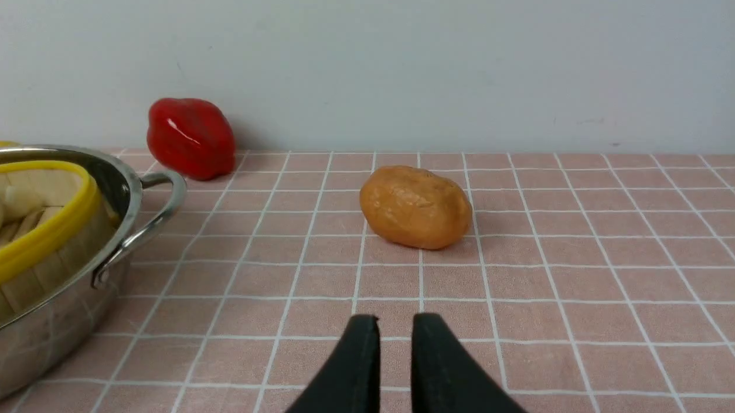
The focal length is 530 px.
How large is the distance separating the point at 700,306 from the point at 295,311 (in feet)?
0.886

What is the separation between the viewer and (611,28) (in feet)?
1.610

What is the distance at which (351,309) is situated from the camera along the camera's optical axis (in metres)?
0.364

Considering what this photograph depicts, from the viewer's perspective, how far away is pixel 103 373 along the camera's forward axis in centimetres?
32.0

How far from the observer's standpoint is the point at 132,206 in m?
0.346

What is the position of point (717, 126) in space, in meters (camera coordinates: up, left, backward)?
(0.081, -0.354, -0.536)

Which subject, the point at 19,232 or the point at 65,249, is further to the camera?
the point at 19,232

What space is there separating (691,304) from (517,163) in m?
0.225

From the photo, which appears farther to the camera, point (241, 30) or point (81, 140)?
point (81, 140)

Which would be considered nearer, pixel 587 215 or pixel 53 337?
pixel 53 337

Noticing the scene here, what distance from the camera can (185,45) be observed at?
54.1 centimetres

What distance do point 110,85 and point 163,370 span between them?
0.374m

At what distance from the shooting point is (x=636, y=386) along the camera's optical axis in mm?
298

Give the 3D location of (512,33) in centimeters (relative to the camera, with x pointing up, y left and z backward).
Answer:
(16.2, -13.6, -50.2)

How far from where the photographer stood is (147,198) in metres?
0.495

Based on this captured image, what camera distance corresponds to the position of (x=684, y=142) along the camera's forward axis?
55.1cm

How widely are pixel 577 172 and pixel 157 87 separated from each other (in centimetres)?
44.0

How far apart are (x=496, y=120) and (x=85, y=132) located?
46.0cm

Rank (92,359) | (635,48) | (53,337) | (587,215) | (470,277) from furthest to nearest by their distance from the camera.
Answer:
1. (635,48)
2. (587,215)
3. (470,277)
4. (92,359)
5. (53,337)

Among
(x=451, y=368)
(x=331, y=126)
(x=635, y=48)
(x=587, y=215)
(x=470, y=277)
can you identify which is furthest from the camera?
(x=331, y=126)

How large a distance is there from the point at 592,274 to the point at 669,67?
252mm

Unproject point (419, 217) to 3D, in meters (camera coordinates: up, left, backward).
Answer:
(-0.008, -0.038, -0.388)

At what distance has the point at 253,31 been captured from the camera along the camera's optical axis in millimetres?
525
